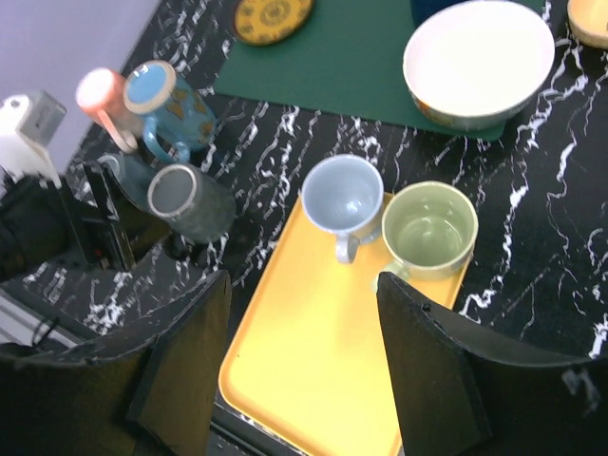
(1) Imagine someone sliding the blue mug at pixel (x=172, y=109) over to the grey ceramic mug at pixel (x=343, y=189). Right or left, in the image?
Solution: right
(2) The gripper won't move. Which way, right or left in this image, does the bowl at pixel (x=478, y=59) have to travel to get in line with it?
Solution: left
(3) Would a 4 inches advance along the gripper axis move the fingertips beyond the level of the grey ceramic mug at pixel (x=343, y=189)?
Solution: nope
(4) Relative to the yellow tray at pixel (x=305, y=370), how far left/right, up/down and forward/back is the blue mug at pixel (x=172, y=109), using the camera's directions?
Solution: left 7.1 inches, up 12.9 inches and forward 2.8 inches
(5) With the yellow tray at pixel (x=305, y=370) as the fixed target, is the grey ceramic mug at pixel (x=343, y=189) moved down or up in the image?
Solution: down
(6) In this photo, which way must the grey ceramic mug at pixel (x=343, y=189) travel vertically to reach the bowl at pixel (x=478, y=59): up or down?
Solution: up
